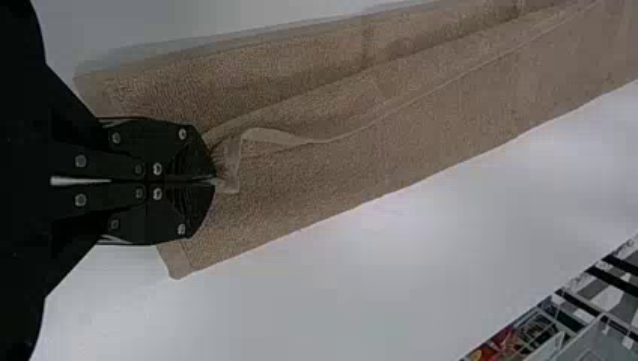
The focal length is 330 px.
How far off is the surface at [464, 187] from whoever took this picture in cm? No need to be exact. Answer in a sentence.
I'd say 41 centimetres.
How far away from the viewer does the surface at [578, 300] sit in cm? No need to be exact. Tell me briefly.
163 centimetres from the camera.
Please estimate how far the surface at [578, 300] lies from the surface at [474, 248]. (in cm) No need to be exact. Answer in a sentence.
The distance is about 166 centimetres.
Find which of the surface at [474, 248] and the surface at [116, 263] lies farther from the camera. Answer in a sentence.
The surface at [474, 248] is farther.
